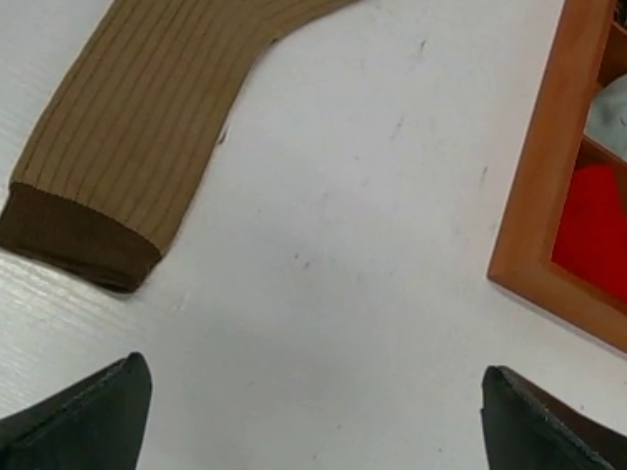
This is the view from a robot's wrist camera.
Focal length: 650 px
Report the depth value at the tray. approx. 14.5 inches
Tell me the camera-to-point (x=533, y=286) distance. approx. 15.1 inches
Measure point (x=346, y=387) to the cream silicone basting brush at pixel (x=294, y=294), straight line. There isn't a cream silicone basting brush in this view.
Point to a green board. There isn't a green board in this view.
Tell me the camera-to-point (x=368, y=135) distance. approx. 15.0 inches
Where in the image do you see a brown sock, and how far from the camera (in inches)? (x=183, y=63), 13.4 inches
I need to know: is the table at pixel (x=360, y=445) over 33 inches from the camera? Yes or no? no
